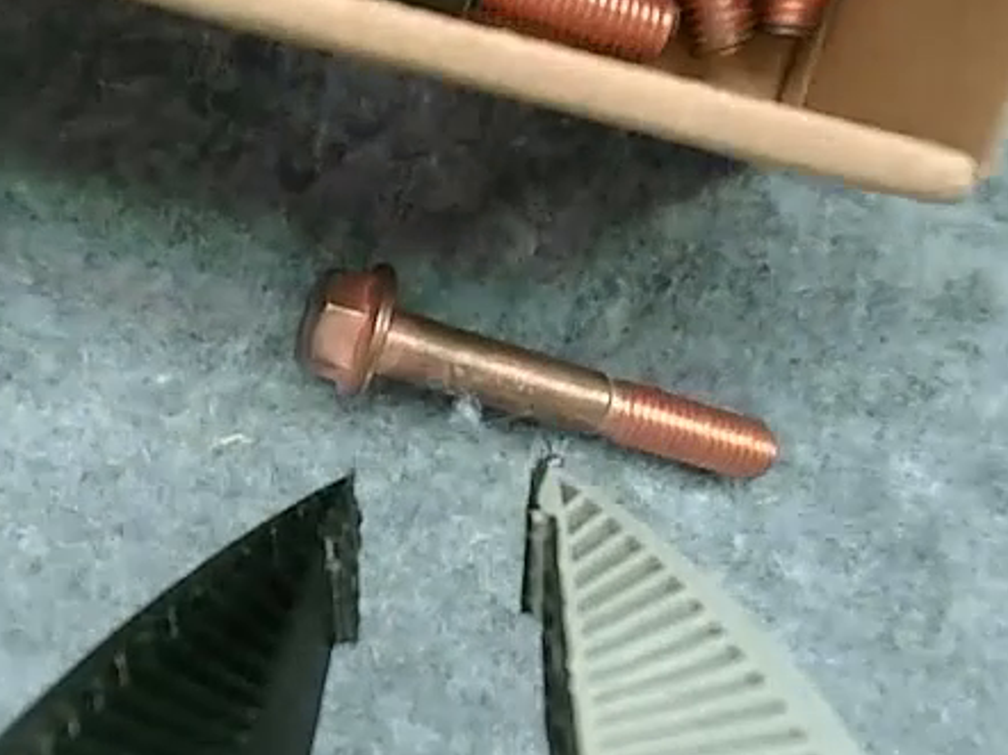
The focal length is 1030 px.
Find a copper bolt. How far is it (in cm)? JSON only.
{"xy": [356, 336], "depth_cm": 13.9}
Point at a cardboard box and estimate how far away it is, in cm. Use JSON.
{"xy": [895, 101], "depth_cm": 12.2}
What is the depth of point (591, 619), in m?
0.101
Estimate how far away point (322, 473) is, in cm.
16.0
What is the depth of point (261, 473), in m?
0.159
